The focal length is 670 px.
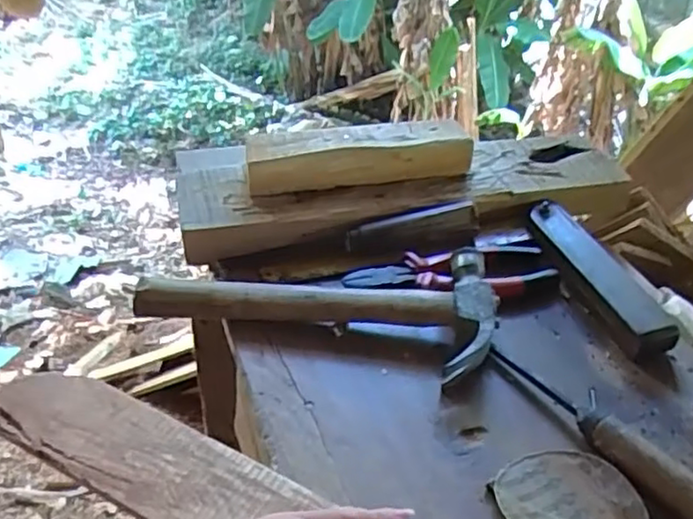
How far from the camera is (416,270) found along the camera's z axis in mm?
568

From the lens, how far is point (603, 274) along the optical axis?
565 millimetres

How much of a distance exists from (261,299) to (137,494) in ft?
0.558

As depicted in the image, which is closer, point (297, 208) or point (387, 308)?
point (387, 308)

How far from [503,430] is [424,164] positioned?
0.273 meters

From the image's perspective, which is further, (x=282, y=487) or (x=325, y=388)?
(x=325, y=388)

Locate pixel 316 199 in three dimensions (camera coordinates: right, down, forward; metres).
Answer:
(-0.027, -0.055, 0.605)

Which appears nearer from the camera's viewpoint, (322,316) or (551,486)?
(551,486)

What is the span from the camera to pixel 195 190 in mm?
611

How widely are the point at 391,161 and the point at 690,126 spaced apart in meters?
0.493

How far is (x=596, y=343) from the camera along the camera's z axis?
53.1 cm

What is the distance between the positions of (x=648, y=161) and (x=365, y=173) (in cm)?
50.6

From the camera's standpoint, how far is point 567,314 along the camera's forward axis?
0.557 metres

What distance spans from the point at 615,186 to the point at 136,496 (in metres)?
0.523

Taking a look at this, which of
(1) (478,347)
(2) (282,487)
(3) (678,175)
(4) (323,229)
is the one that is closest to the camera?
(2) (282,487)

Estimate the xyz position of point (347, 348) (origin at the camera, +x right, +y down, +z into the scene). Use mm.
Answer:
(1, 69, 516)

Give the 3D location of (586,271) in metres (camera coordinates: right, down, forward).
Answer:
(0.208, 0.010, 0.573)

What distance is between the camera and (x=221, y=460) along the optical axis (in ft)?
1.384

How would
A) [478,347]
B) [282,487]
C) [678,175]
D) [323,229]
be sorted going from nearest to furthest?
[282,487] → [478,347] → [323,229] → [678,175]

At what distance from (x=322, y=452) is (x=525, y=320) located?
21.1 cm

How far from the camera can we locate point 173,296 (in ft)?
1.723

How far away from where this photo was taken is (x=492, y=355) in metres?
0.507

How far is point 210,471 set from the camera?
41.5cm
